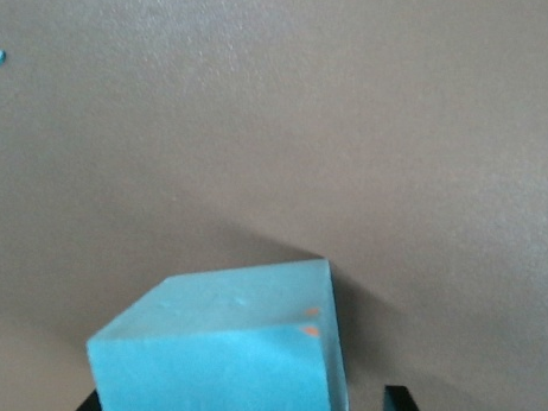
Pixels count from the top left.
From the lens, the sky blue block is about 12 cm away.
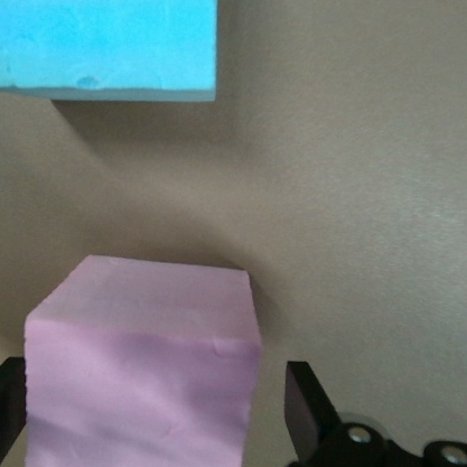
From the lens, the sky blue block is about 10 cm away.
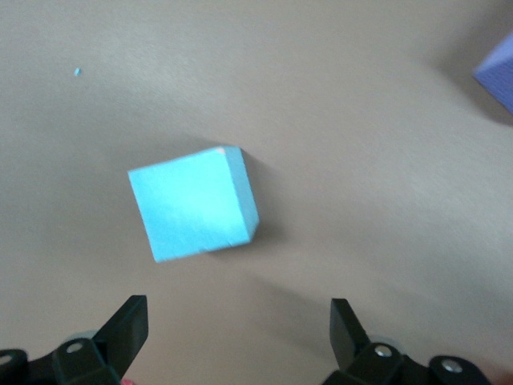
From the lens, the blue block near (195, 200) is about 19 cm away.
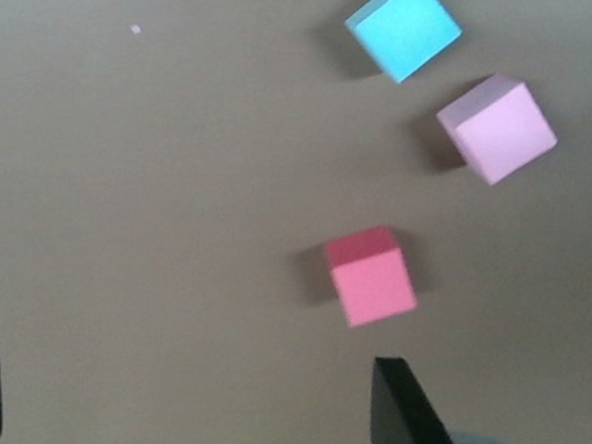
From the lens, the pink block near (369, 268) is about 55 cm away.
